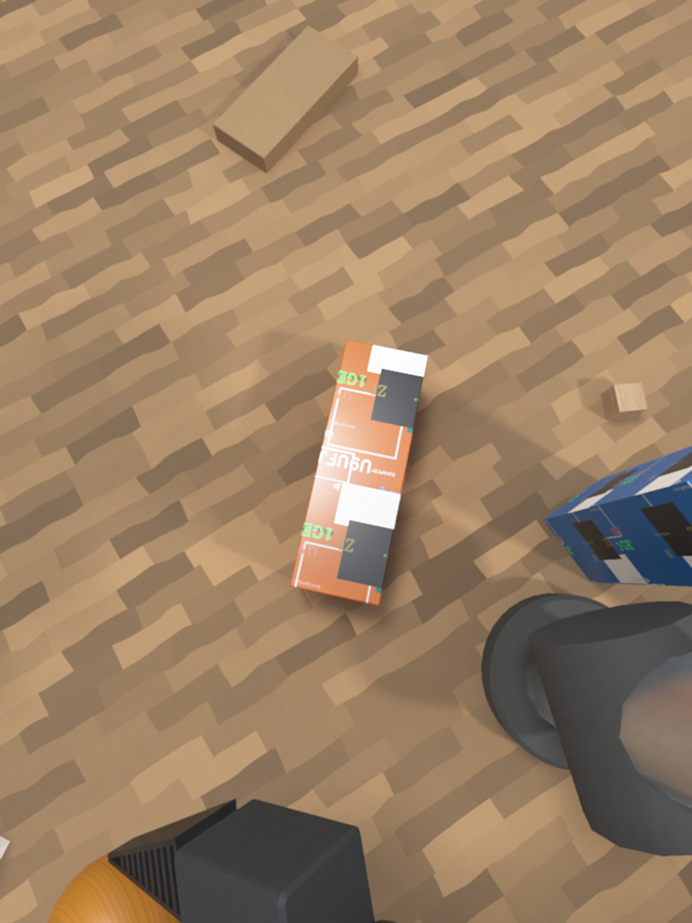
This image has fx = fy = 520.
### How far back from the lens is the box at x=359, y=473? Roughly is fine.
41 centimetres

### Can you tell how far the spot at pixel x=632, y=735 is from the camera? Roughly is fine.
28 centimetres

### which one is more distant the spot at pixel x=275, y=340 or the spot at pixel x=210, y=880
the spot at pixel x=275, y=340

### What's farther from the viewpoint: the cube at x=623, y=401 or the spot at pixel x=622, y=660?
the cube at x=623, y=401

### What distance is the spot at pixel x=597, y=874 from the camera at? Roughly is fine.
42 centimetres

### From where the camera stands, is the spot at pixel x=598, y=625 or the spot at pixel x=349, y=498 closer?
the spot at pixel x=598, y=625

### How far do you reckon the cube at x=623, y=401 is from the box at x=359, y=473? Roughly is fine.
26 centimetres

